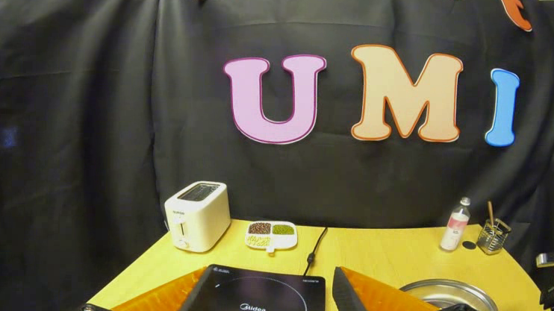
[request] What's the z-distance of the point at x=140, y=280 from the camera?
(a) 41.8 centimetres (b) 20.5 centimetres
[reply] a
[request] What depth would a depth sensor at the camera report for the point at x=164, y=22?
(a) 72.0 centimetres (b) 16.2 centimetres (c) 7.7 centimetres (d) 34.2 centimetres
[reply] a
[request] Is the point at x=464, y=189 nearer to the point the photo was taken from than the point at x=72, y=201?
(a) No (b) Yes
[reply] a
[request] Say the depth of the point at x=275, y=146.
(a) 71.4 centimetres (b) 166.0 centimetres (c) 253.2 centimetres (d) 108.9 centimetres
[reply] a
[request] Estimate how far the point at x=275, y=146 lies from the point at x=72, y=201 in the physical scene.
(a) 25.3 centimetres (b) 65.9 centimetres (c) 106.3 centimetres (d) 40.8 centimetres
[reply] b
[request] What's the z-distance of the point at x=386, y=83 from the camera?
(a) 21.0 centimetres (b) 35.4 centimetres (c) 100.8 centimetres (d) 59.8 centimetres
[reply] d
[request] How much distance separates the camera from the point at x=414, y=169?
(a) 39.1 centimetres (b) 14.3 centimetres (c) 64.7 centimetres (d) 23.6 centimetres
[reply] c
